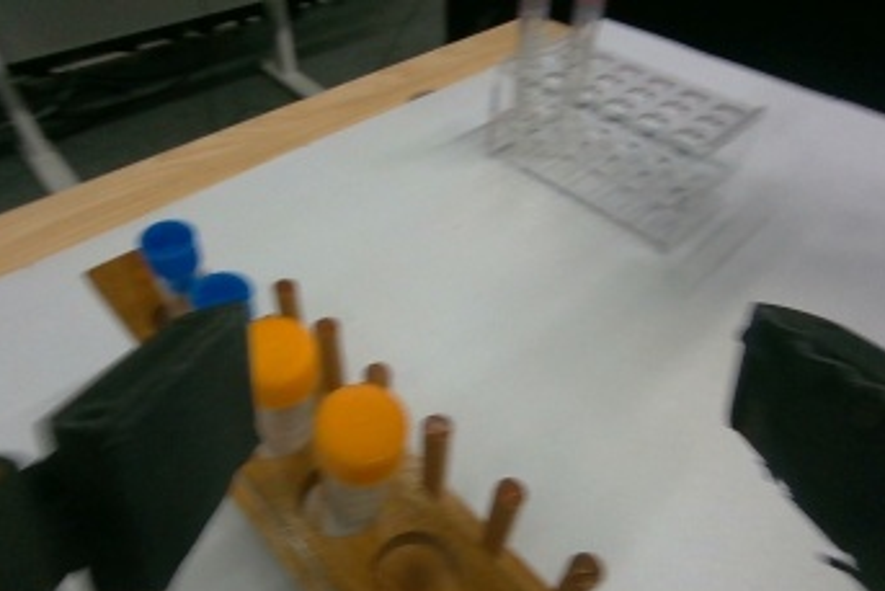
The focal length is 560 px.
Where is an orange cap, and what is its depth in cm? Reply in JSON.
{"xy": [359, 434], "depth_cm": 12.1}
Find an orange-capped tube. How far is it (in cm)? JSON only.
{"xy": [279, 339], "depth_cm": 13.7}
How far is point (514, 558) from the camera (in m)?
0.21
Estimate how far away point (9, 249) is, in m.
0.37
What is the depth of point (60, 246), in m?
0.38
